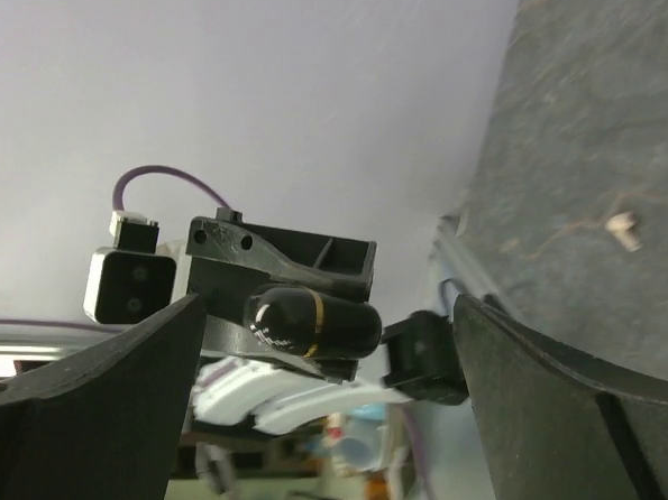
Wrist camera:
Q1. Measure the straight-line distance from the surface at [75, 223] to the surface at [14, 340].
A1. 9.5 inches

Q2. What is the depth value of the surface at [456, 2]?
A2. 23.4 inches

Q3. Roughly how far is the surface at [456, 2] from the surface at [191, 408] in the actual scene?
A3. 24.7 inches

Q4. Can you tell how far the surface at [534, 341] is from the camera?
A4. 3.9 inches

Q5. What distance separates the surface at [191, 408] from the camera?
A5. 19.9 inches

